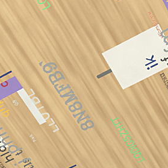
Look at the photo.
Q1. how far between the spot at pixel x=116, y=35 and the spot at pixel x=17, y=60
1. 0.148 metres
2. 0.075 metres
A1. 2

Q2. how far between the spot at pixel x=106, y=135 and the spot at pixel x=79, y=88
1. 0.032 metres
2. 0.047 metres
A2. 2

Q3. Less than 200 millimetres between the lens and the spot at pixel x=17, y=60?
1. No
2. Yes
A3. 1

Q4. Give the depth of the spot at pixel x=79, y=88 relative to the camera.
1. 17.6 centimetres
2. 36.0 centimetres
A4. 2

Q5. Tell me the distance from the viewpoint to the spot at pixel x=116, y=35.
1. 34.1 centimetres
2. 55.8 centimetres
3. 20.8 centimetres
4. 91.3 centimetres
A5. 1

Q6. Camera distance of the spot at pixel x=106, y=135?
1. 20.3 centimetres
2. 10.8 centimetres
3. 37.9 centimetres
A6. 3

